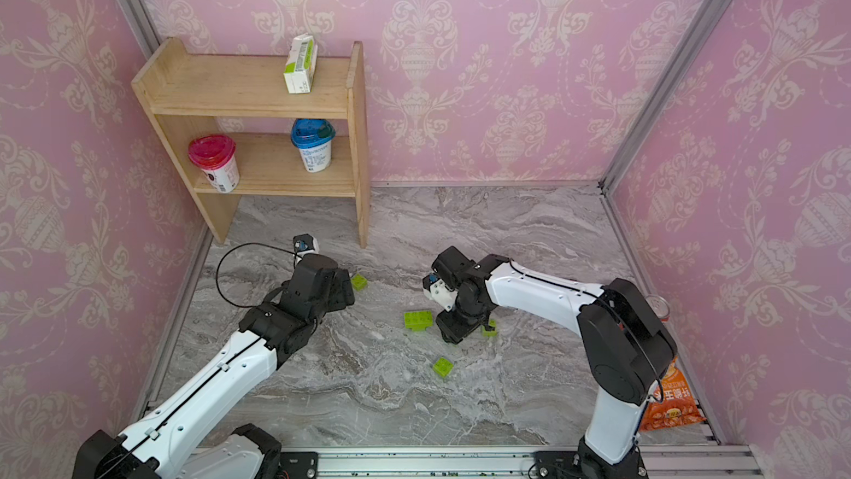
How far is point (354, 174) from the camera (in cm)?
86.9
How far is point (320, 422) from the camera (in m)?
0.82
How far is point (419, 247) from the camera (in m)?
1.09
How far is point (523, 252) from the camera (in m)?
1.07
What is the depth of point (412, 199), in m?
1.20
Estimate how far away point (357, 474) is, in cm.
76.8
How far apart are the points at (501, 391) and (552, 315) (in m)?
0.35
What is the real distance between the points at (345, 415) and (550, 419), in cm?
41.3
